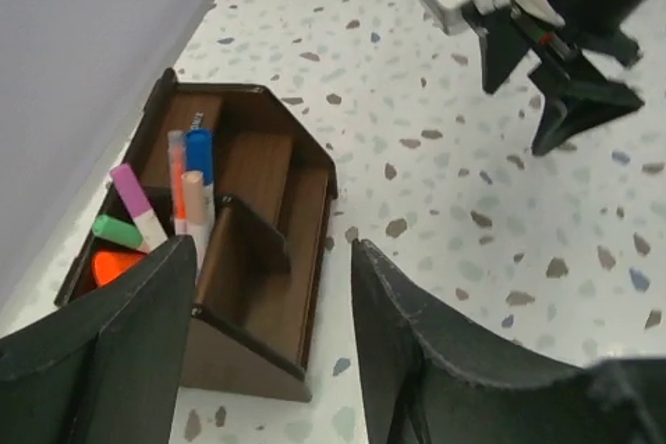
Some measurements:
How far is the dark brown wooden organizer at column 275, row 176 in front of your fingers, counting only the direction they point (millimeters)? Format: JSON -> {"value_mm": 178}
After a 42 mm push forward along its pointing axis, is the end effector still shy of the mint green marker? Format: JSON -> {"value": true}
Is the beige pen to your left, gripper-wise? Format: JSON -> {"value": true}
